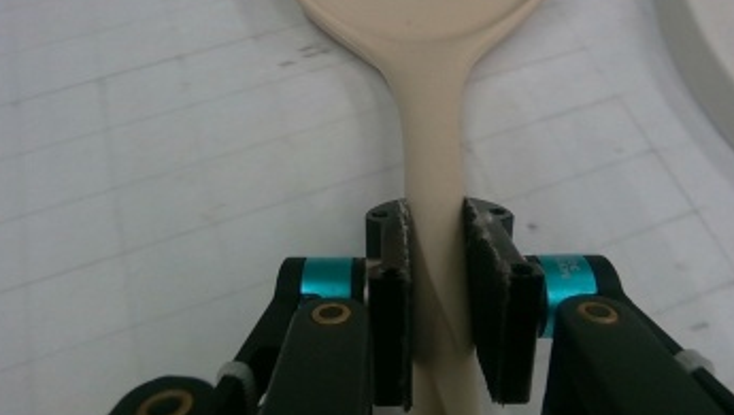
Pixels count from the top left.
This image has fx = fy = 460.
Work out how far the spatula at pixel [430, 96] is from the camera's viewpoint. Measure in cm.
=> Maybe 11.5 cm.
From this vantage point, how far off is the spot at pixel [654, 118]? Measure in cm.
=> Looks like 12.8 cm.
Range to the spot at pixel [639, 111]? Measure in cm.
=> Depth: 12.9 cm.
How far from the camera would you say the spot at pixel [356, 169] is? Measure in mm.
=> About 125 mm.
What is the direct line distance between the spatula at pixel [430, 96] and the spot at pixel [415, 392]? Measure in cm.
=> My estimate is 6.9 cm.
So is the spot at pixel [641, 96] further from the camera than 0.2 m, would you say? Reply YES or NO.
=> NO.
